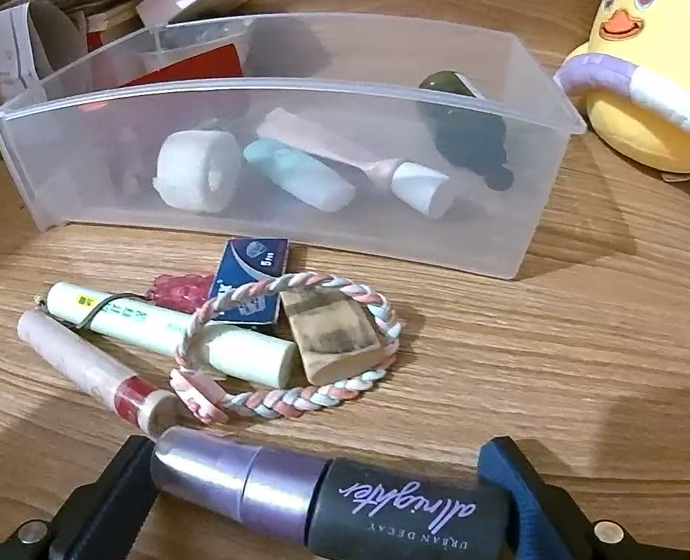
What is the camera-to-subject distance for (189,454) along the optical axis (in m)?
0.097

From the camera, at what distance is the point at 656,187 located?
0.805 feet

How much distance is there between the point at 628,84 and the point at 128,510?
0.304 m

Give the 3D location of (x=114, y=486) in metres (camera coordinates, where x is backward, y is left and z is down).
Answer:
(-0.078, 0.052, 0.045)

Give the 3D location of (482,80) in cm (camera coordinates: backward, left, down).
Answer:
(-25.2, -9.1, -13.3)

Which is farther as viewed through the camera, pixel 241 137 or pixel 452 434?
pixel 241 137

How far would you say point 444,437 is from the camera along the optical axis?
0.398 feet

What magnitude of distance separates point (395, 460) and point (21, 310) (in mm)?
174

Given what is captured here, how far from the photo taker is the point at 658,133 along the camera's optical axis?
0.212 m

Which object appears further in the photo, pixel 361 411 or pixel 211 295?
pixel 211 295

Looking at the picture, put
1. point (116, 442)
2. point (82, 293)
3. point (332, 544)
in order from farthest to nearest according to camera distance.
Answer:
point (82, 293) > point (116, 442) > point (332, 544)

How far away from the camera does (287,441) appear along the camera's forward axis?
0.120 metres

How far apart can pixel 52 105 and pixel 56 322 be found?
9.5 centimetres

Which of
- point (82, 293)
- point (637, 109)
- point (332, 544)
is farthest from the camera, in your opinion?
point (637, 109)

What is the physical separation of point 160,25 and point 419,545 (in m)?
0.343

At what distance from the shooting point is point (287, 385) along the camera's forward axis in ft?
0.423

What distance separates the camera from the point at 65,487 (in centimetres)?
10.3

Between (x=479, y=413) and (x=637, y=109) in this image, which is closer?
(x=479, y=413)

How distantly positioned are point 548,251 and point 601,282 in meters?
0.029

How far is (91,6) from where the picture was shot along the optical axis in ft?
0.834

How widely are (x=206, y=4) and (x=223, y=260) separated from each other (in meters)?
0.265

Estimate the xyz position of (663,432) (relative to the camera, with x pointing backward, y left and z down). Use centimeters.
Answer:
(-11.8, -11.7, 5.1)

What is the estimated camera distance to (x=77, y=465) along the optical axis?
4.28 inches
